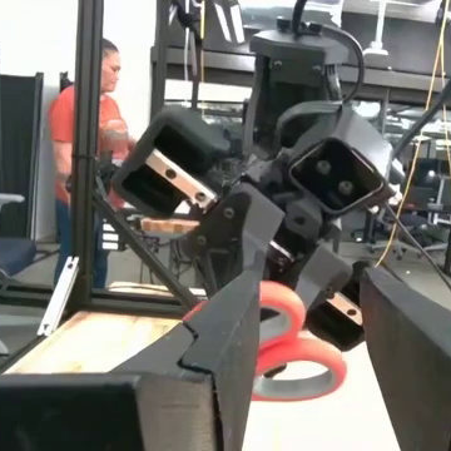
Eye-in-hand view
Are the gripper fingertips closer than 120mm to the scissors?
yes
